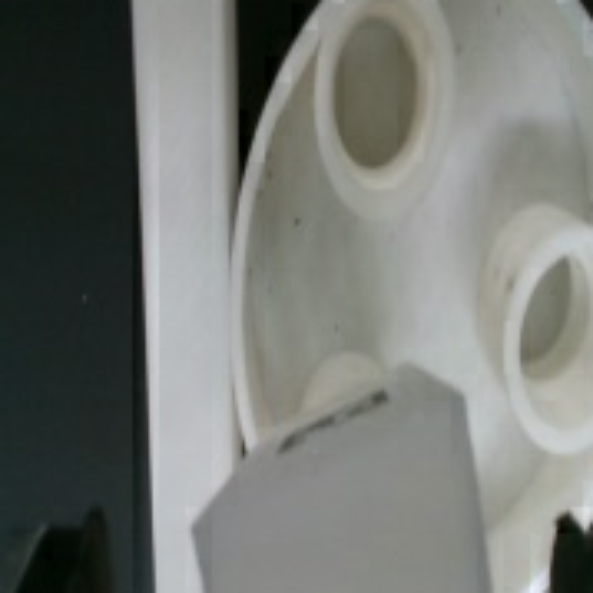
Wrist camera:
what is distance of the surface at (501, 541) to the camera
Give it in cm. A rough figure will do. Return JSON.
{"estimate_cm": 15}

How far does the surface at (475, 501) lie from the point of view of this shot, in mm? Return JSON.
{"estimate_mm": 68}

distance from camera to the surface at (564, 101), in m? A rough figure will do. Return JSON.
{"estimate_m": 0.14}

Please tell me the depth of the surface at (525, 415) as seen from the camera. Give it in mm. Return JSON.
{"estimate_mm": 135}

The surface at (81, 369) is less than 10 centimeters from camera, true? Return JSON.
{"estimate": false}

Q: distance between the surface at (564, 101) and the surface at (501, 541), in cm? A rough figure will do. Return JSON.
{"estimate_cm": 7}

